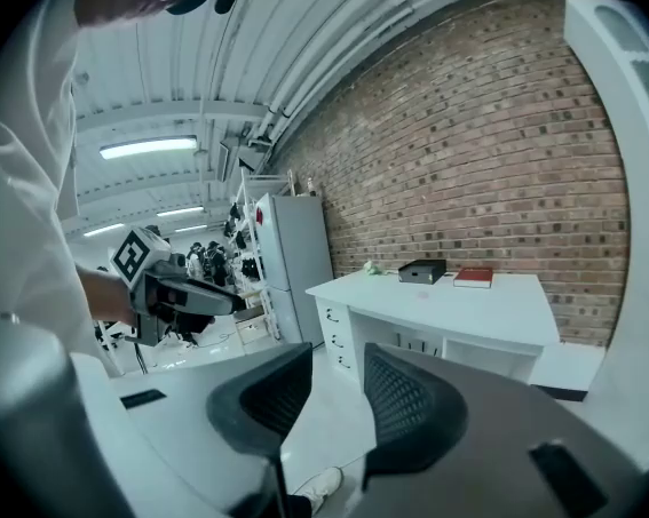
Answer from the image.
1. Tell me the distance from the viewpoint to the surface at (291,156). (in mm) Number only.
2145
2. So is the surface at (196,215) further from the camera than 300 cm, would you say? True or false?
True.
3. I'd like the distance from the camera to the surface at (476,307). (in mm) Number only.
468
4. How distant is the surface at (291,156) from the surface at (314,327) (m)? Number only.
2.170
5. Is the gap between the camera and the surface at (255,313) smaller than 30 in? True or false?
False.
